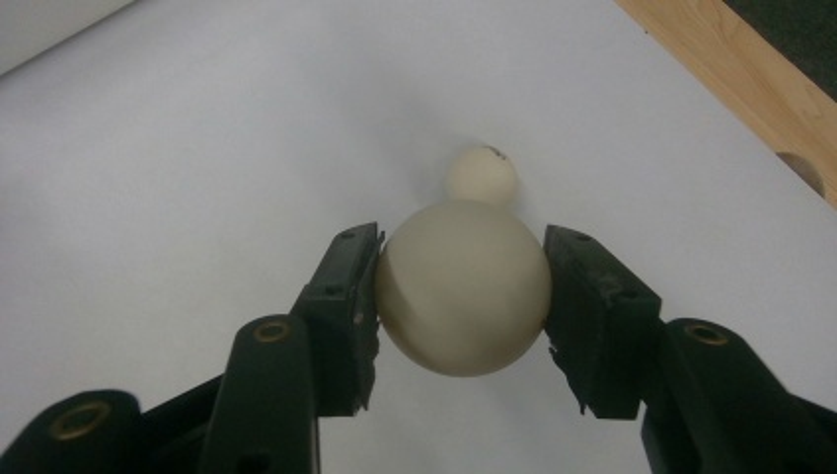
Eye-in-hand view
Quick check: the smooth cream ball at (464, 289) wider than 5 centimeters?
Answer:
Nope.
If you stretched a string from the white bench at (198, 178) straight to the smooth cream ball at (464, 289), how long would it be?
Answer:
20.9 centimeters.
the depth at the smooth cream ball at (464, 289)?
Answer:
8.7 centimeters.
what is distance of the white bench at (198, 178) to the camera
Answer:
24.2 centimeters.
